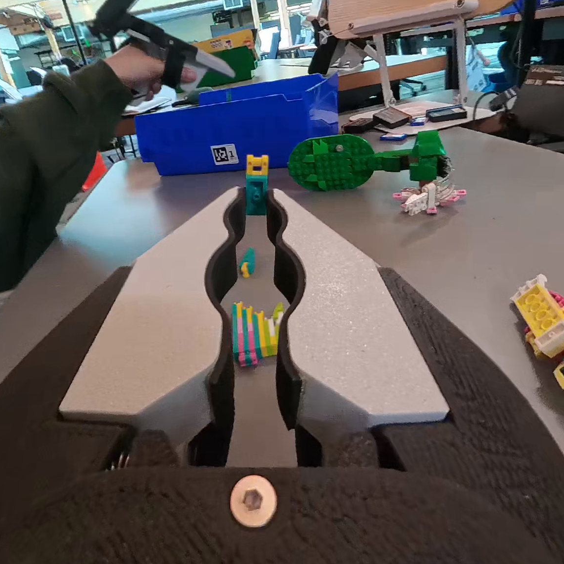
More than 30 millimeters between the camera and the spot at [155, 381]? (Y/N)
Y

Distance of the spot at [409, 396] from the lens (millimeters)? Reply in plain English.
The spot at [409, 396] lies at roughly 72 millimeters from the camera.

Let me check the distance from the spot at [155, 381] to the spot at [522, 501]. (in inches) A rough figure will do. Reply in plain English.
Measured in 3D, the distance from the spot at [155, 381] to the spot at [522, 501] is 2 inches.

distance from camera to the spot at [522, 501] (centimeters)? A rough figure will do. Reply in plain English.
The spot at [522, 501] sits 6 centimeters from the camera.

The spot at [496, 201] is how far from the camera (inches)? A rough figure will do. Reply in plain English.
The camera is separated from the spot at [496, 201] by 14 inches.

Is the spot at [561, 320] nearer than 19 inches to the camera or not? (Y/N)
Y

